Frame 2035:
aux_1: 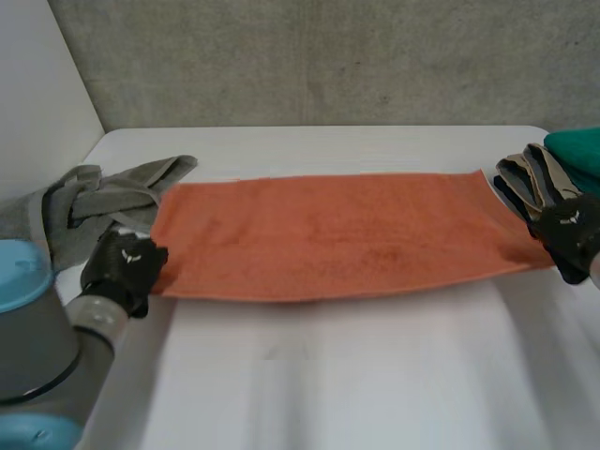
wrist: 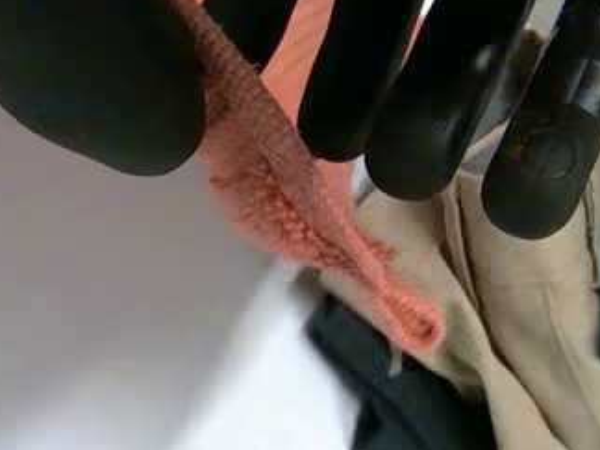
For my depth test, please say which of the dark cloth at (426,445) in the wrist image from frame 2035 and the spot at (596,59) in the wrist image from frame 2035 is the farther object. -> dark cloth at (426,445) in the wrist image from frame 2035
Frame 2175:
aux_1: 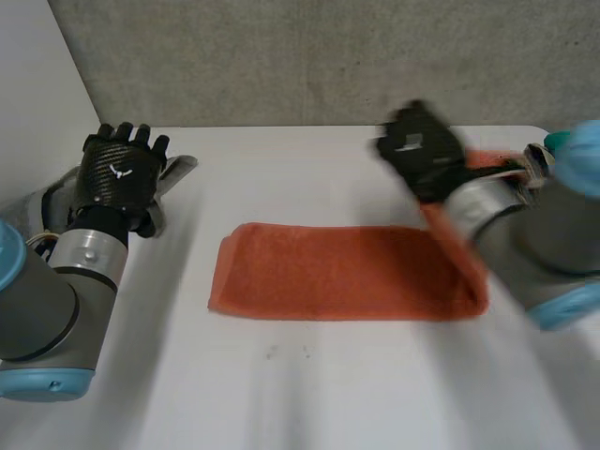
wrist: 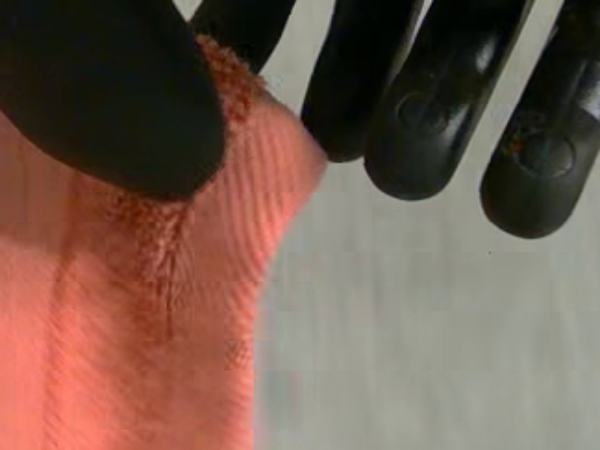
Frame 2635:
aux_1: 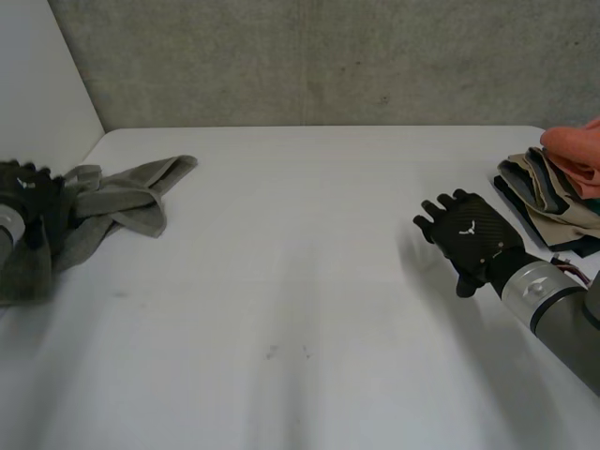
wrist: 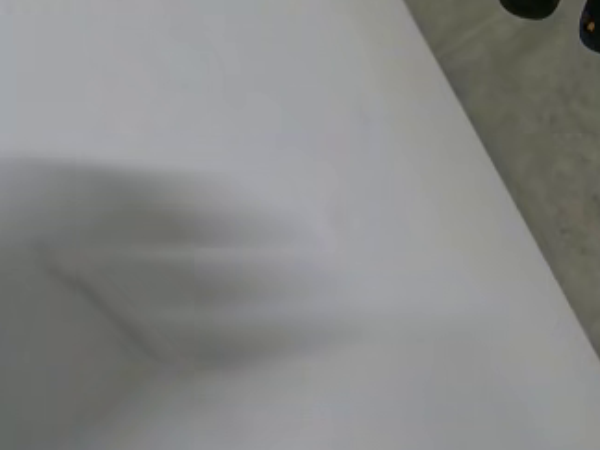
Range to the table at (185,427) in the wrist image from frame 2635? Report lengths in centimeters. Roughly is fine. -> 22
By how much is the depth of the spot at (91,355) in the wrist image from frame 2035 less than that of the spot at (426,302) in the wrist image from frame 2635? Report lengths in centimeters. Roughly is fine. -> 18
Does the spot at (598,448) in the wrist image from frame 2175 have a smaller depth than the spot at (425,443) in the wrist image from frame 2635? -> nope
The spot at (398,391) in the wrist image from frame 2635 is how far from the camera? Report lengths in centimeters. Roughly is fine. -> 32
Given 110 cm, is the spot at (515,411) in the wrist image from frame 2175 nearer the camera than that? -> yep
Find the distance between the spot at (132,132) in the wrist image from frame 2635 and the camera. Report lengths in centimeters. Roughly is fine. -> 27
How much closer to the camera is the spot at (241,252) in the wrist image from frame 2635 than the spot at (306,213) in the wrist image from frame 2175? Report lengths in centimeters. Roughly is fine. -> 36
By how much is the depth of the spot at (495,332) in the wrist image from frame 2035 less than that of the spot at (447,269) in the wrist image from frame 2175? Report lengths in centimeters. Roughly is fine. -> 35
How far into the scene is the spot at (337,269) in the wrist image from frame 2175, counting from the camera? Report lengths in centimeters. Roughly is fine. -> 62
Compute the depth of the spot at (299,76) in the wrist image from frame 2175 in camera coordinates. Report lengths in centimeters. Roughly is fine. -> 67
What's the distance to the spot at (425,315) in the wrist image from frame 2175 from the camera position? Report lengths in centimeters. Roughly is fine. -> 60
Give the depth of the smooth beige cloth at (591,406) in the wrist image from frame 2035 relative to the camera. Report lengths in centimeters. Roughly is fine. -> 24
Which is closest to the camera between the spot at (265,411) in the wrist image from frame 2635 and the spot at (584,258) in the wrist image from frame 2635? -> spot at (265,411) in the wrist image from frame 2635
